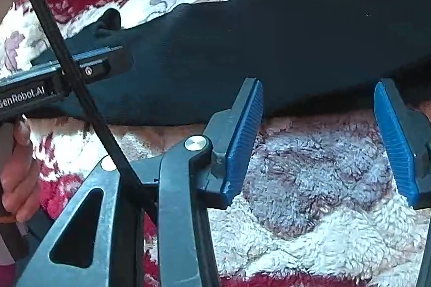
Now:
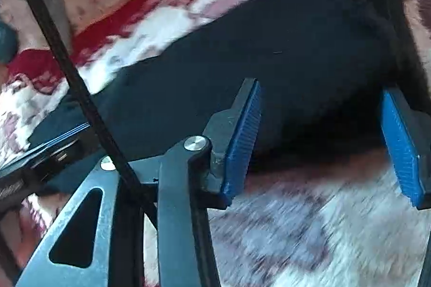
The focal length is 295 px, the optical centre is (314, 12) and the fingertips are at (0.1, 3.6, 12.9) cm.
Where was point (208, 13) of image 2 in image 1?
out of view
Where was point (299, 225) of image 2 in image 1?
[360, 166]
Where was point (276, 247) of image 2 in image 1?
[332, 187]
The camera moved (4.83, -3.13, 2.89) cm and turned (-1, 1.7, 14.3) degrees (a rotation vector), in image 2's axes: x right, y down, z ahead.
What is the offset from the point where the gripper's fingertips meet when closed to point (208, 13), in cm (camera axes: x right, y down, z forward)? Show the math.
Match in image 1: out of view, so can't triangulate
Estimated depth ~ 26.1 cm
Right of the camera ~ -9.8 cm
Down from the camera ~ 0.1 cm
From the fingertips = (right, down, depth) - fingertips = (-9.8, 0.1, 26.1) - (0.1, 3.6, 12.9) = (-9.9, -3.5, 13.2) cm
If I closed now, would that point be between the fingertips? no
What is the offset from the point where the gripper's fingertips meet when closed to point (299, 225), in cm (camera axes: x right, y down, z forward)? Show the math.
Match in image 1: (360, 166)
Lens distortion: too large to triangulate
Estimated depth ~ 11.5 cm
Right of the camera ~ -0.8 cm
Down from the camera ~ 10.3 cm
From the fingertips = (right, down, depth) - fingertips = (-0.8, 10.3, 11.5) - (0.1, 3.6, 12.9) = (-0.9, 6.7, -1.4) cm
If I closed now, would that point be between the fingertips? no
